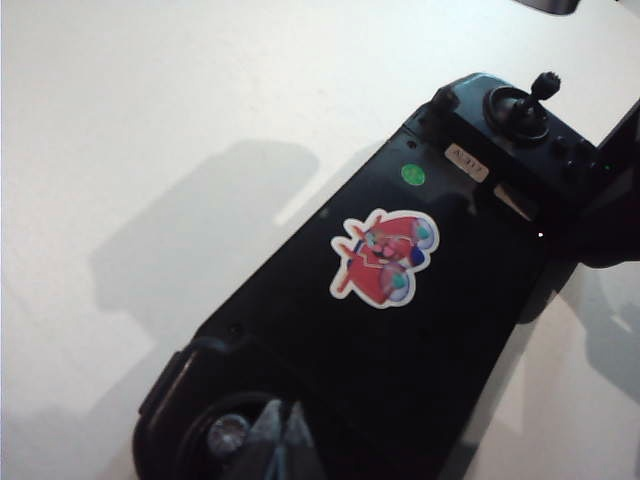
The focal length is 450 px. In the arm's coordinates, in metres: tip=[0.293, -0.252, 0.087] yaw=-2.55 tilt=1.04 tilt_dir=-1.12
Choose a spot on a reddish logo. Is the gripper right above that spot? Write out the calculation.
Reddish logo: at (390, 247)
Spot straight below the gripper: (252, 449)
Error right in the image ≈ 0.040 m
Error up in the image ≈ 0.065 m
Image right, in the arm's axes = (cos(yaw), sin(yaw)) = (cos(-2.55), sin(-2.55)) = (-0.830, -0.558)
Image up, in the arm's axes = (-sin(yaw), cos(yaw)) = (0.558, -0.830)
Move = error right × image right + error up × image up = 0.040 × (-0.830, -0.558) + 0.065 × (0.558, -0.830) = (0.003, -0.076) m
Goal = tip + move = (0.293, -0.252) + (0.003, -0.076) = (0.296, -0.328) m
Length of the move = √(0.003² + (-0.076)²) = 0.076 m
Lined up (within 0.02 m)? 0.076 ≥ 0.02, so no
